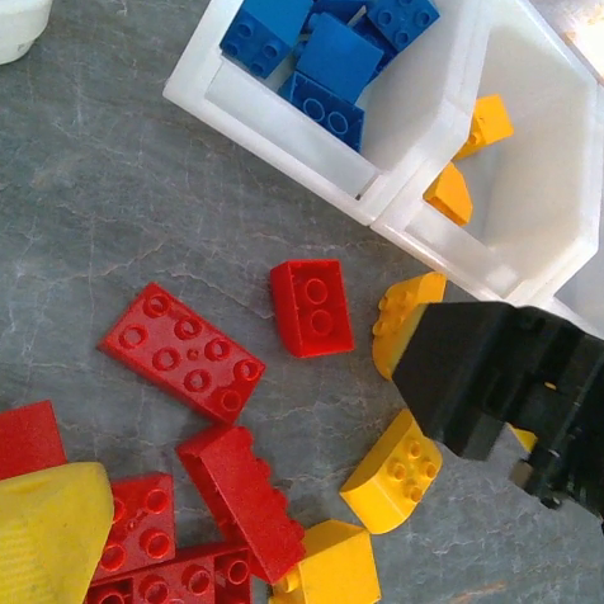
Operator: Rotate the picture 270 degrees clockwise. Does the red lego at (161, 338) end up above or below the blue brick at (339, 116)?
Robot: below
Operator: Which side of the yellow lego at (400, 467) needs a block so the red lego at (161, 338) can't slide sideways into it, right or left, from the camera's view?
Robot: left
Operator: If you rotated this photo by 180 degrees, would the blue brick at (339, 116) be the higher of the two, compared with the red lego at (161, 338)?
Robot: no
